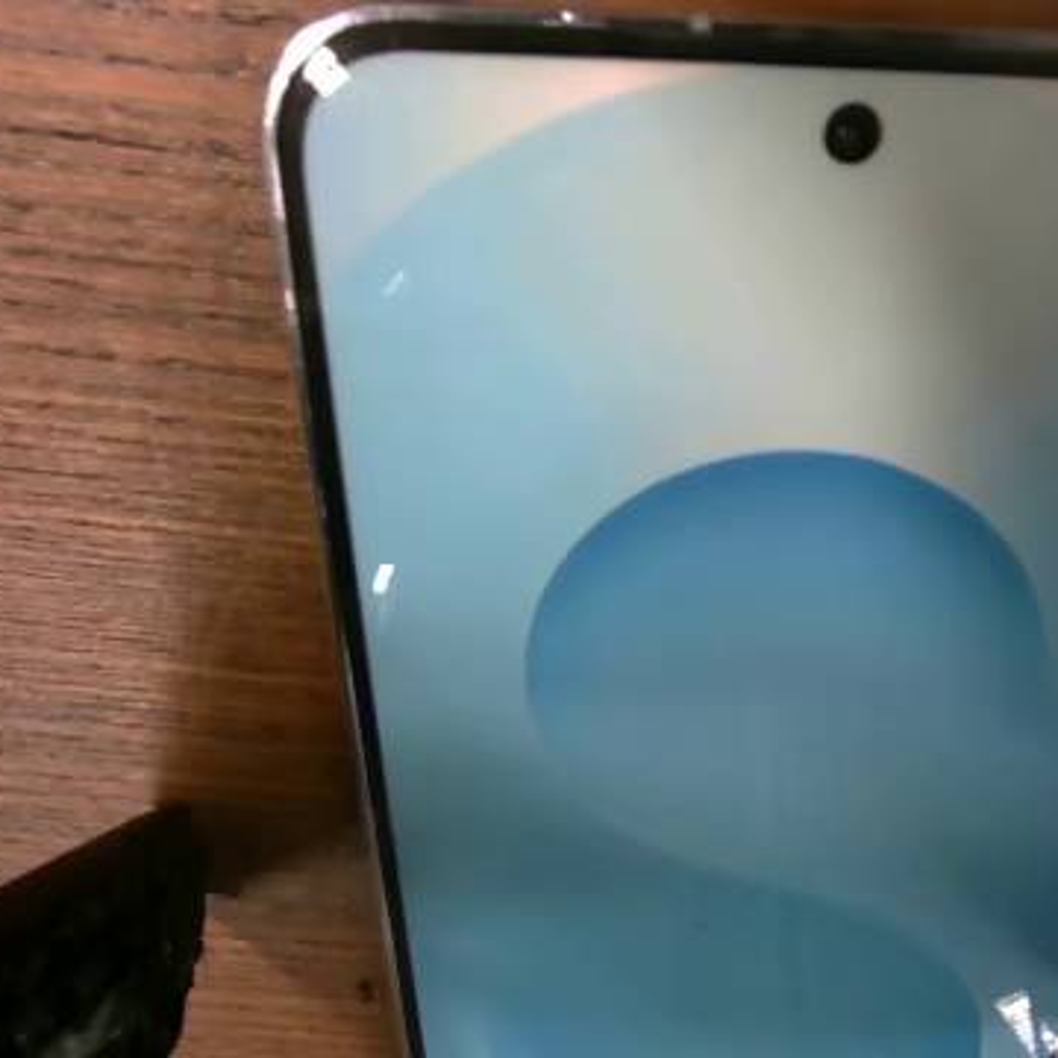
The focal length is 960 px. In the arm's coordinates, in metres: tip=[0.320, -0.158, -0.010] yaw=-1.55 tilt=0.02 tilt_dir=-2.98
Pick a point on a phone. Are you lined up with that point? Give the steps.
Phone: pixel (833, 327)
Going straight down, the gripper lands at: (652, 869)
Gap right in the image ≈ 0.011 m
Gap up in the image ≈ 0.057 m
Image right, in the arm's axes = (cos(yaw), sin(yaw)) = (cos(-1.55), sin(-1.55)) = (0.021, -1.000)
Image up, in the arm's axes = (-sin(yaw), cos(yaw)) = (1.000, 0.021)
Move = gap right * image right + gap up * image up = 0.011 * (0.021, -1.000) + 0.057 * (1.000, 0.021) = (0.057, -0.010) m
Goal = tip + move = (0.320, -0.158) + (0.057, -0.010) = (0.377, -0.168) m
Distance to move = sqrt(0.057^2 + (-0.010)^2) = 0.058 m
Lined up (within 0.02 m)? 0.058 >= 0.02, so no
